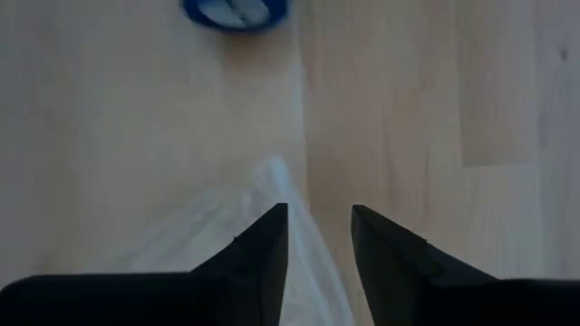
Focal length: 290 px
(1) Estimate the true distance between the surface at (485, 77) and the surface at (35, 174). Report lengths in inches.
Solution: It's about 10.2 inches.
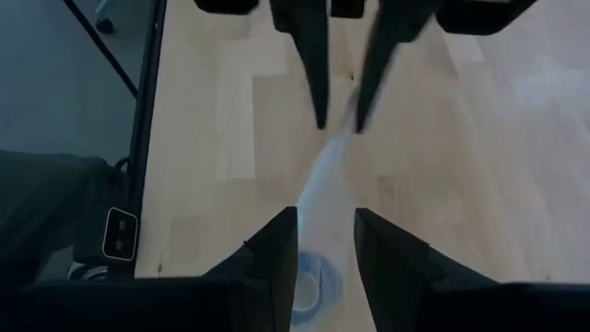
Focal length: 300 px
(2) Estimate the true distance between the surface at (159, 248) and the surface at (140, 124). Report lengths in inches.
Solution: It's about 5.8 inches.
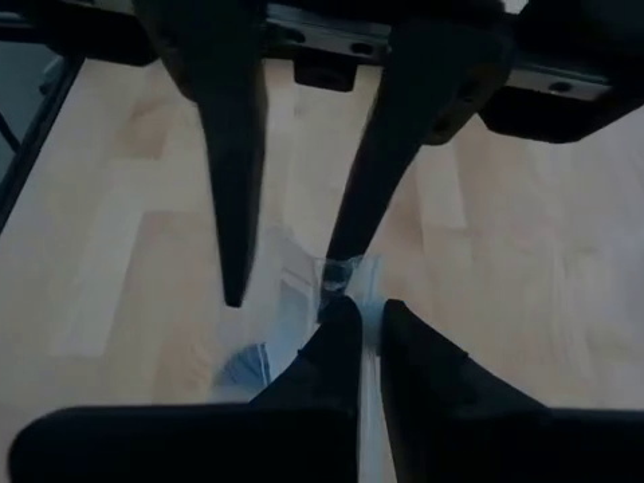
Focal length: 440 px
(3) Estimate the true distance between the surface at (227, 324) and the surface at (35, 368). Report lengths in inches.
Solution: It's about 5.7 inches.
